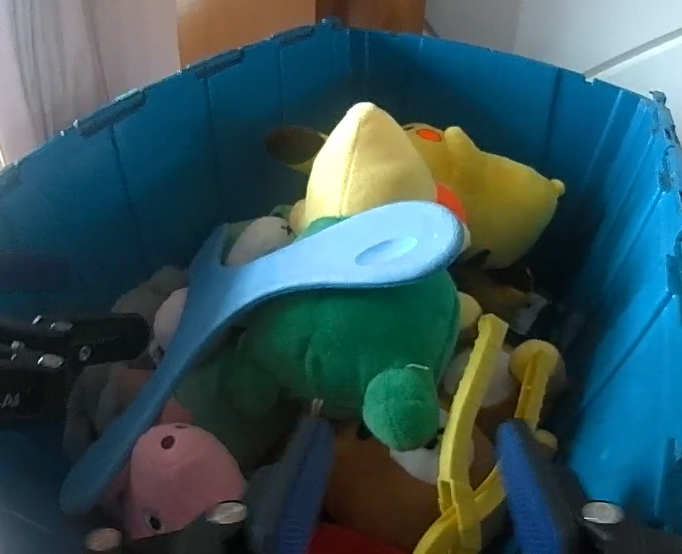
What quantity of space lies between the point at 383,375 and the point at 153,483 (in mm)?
129

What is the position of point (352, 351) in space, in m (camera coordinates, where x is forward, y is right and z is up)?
(0.218, 0.005, -0.037)

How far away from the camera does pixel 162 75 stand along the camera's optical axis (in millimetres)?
942

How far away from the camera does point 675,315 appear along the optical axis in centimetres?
13.8

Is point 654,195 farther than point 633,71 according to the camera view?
No

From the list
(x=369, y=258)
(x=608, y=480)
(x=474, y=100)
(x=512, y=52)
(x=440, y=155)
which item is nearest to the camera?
(x=608, y=480)

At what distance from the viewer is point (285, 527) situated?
7.6 centimetres

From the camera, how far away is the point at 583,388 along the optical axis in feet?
0.727

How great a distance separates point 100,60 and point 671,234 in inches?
53.18

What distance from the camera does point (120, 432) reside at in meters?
0.219

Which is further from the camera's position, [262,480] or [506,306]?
[506,306]

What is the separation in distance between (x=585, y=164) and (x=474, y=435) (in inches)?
14.53

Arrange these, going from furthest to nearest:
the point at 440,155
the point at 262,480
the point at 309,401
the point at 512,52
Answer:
the point at 512,52 → the point at 440,155 → the point at 309,401 → the point at 262,480

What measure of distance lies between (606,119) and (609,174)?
64 millimetres

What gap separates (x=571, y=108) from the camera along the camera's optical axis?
41.4cm

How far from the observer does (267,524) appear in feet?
0.240

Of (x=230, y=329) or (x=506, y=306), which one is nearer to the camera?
(x=230, y=329)

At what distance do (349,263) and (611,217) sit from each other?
0.293 metres

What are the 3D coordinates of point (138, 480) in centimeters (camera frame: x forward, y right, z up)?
(19.2, -10.8, -9.9)

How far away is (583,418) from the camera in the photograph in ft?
0.661

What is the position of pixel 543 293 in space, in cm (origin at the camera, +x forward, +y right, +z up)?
(49.9, 24.6, -1.8)

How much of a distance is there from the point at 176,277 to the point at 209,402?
156 mm

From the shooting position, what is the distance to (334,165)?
0.260m
